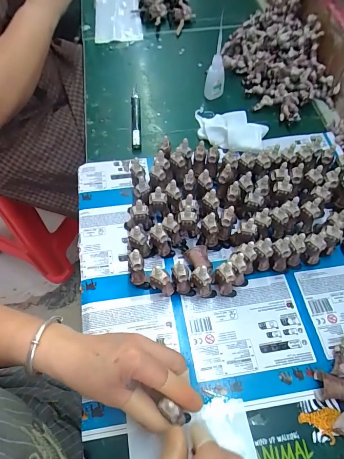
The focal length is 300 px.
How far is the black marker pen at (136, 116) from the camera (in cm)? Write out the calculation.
Opposite edges: (135, 88), (136, 152)
Physical span across the line of sight ≈ 10.8 cm
Span in the image = √((136 - 135)² + (152 - 88)²) = 64 px
Distance = focal length · physical span / span in the image = 300 · 10.8 / 64 = 50.6 cm
